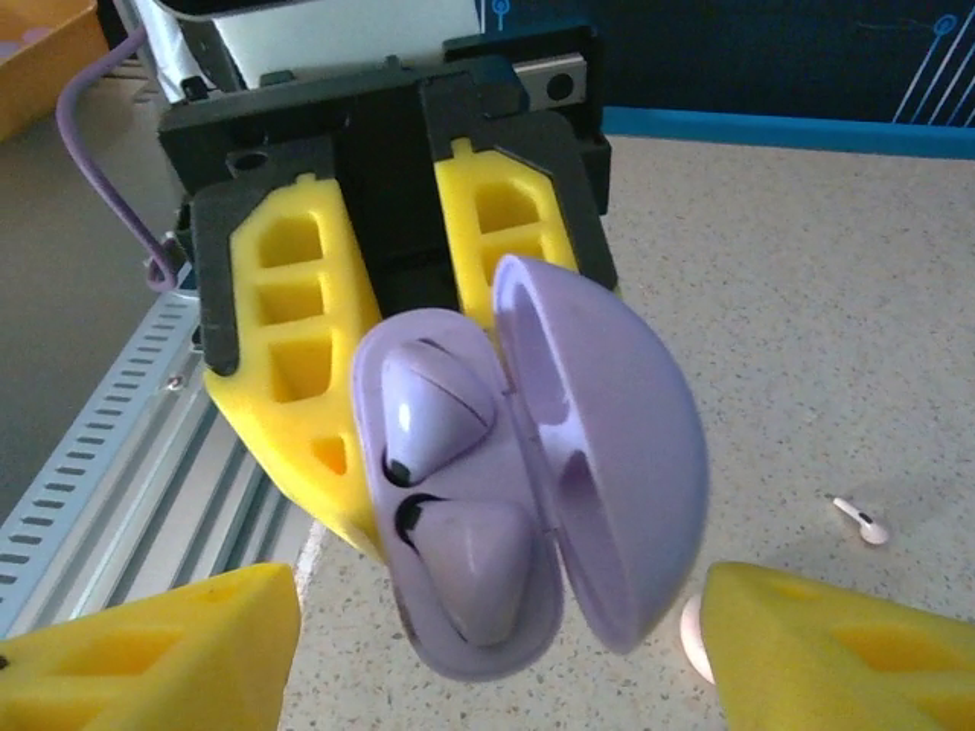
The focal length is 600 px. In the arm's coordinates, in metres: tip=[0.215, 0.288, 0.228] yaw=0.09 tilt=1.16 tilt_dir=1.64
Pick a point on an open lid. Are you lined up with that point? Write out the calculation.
Open lid: at (616, 457)
Spot straight below the gripper: (498, 593)
Gap right in the image ≈ 0.011 m
Gap up in the image ≈ -0.001 m
Image right, in the arm's axes = (cos(yaw), sin(yaw)) = (cos(0.09), sin(0.09)) = (0.996, 0.090)
Image up, in the arm's axes = (-sin(yaw), cos(yaw)) = (-0.090, 0.996)
Move = gap right × image right + gap up × image up = 0.011 × (0.996, 0.090) + (-0.001) × (-0.090, 0.996) = (0.011, 0.000) m
New position = tip + move = (0.215, 0.288) + (0.011, 0.000) = (0.226, 0.288) m
Length of the move = √(0.011² + 0.000²) = 0.011 m
Lined up (within 0.02 m)? 0.011 < 0.02, so yes
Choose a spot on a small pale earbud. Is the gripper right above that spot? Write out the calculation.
Small pale earbud: at (863, 523)
Spot straight below the gripper: (498, 593)
Gap right in the image ≈ 0.208 m
Gap up in the image ≈ 0.112 m
Image right, in the arm's axes = (cos(yaw), sin(yaw)) = (cos(0.09), sin(0.09)) = (0.996, 0.090)
Image up, in the arm's axes = (-sin(yaw), cos(yaw)) = (-0.090, 0.996)
Move = gap right × image right + gap up × image up = 0.208 × (0.996, 0.090) + 0.112 × (-0.090, 0.996) = (0.197, 0.130) m
New position = tip + move = (0.215, 0.288) + (0.197, 0.130) = (0.412, 0.418) m
Length of the move = √(0.197² + 0.130²) = 0.236 m
Lined up (within 0.02 m)? 0.236 ≥ 0.02, so no
